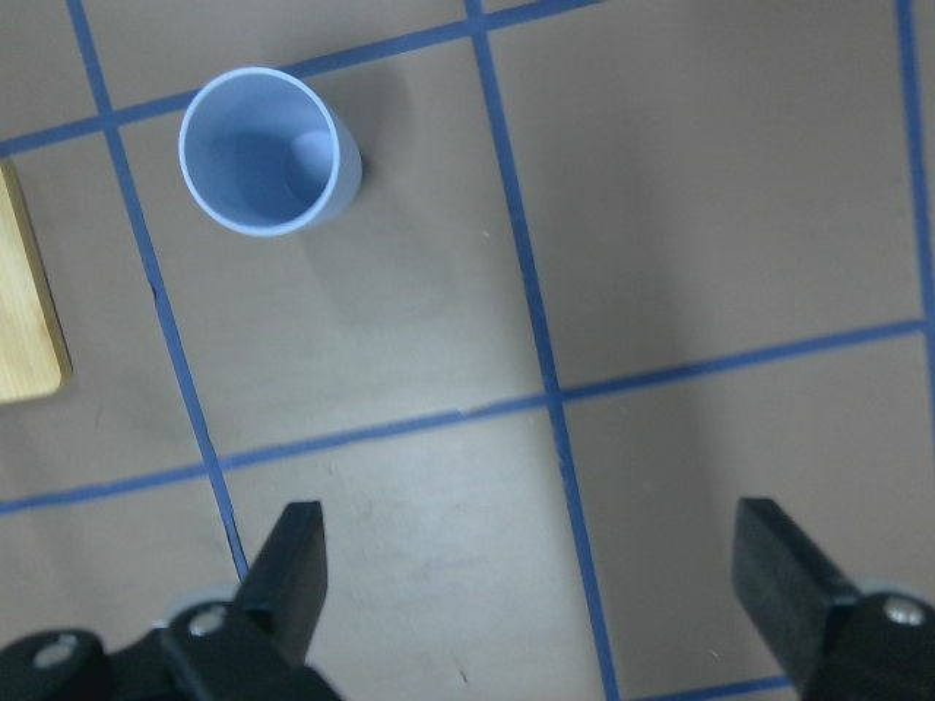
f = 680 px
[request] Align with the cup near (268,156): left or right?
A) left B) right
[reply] A)
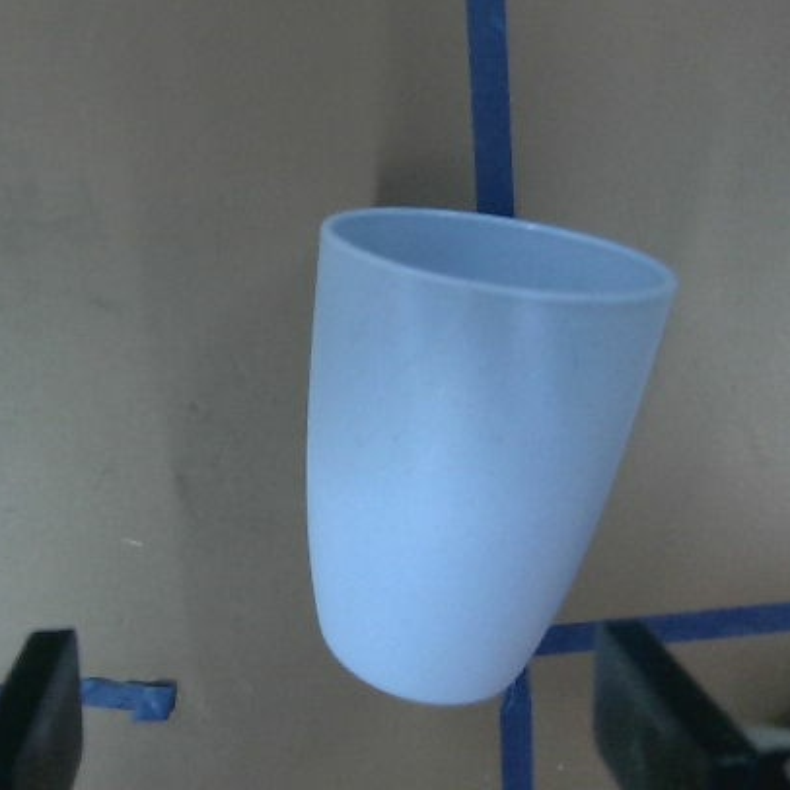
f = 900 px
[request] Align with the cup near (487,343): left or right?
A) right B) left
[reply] A)
